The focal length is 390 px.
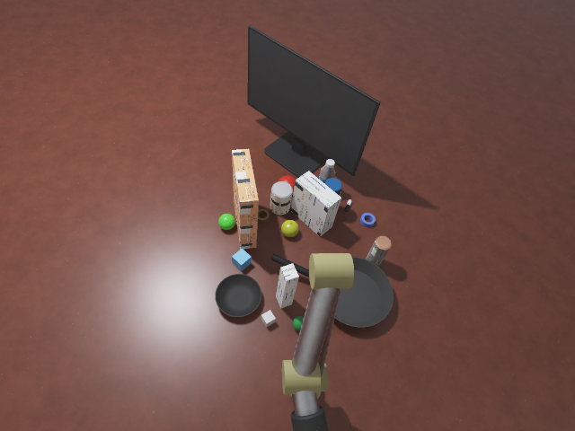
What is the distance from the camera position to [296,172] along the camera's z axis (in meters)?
1.536

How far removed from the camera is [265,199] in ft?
4.788

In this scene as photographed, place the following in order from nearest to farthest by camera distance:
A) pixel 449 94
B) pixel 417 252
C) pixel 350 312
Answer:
1. pixel 350 312
2. pixel 417 252
3. pixel 449 94

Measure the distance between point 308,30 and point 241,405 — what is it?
74.30 inches

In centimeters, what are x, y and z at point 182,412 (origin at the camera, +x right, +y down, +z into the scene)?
(-27.7, 52.2, 103.5)

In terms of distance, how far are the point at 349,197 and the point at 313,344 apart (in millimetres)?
821

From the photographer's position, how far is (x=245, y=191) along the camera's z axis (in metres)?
1.130

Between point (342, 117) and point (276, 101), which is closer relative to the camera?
point (342, 117)

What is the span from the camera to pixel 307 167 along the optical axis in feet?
5.109

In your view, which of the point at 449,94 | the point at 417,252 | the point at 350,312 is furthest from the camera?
the point at 449,94

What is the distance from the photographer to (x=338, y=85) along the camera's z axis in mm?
1223

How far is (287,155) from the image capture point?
5.194 ft

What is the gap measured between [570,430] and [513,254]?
56.4 centimetres

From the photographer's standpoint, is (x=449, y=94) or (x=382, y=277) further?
(x=449, y=94)

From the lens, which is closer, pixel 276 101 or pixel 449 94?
pixel 276 101

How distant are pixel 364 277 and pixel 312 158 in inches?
21.46

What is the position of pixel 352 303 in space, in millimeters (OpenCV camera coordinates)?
(208, 283, 1250)

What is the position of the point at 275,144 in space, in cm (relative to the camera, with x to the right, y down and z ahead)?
(-5.0, -29.5, 161.5)

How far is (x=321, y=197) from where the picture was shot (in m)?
1.264

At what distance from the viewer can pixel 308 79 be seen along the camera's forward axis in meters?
1.292

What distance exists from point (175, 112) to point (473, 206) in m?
1.284

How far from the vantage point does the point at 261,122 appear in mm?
1695

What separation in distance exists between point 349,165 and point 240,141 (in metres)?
0.487
